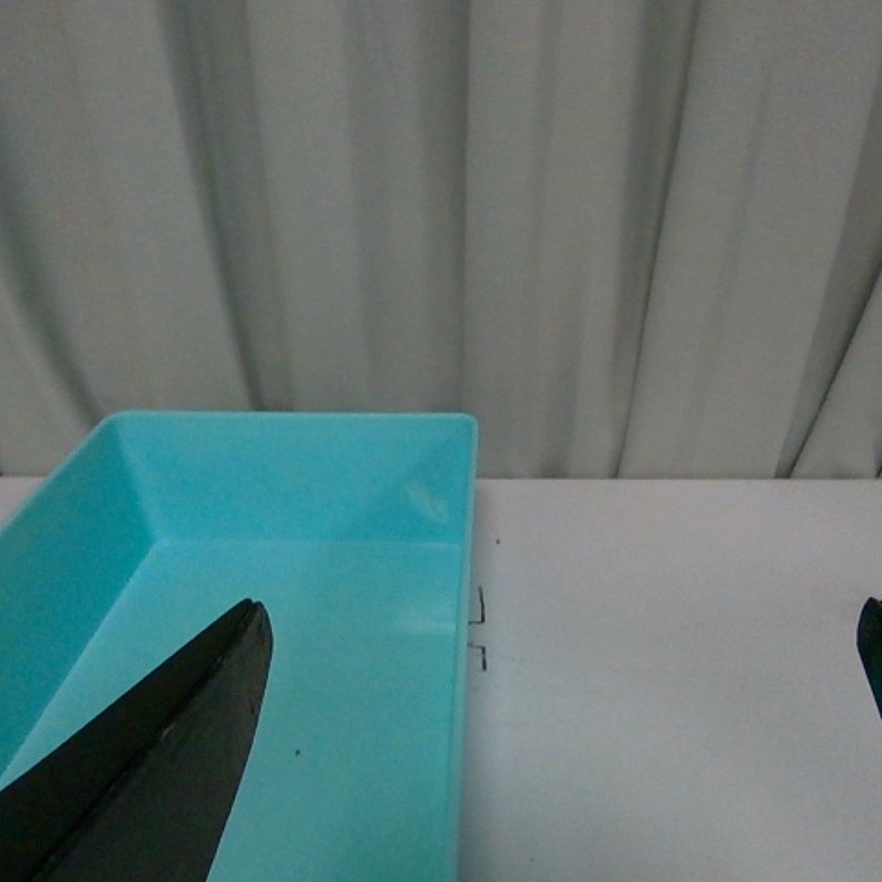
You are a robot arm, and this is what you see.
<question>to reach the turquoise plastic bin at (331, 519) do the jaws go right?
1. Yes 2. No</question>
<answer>2</answer>
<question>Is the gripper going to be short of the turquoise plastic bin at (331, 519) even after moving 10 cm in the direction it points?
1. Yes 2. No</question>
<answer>1</answer>
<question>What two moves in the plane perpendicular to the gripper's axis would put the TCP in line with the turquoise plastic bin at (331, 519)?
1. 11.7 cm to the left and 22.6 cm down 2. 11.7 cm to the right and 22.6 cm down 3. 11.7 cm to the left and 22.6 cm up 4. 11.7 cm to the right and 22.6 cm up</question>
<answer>1</answer>
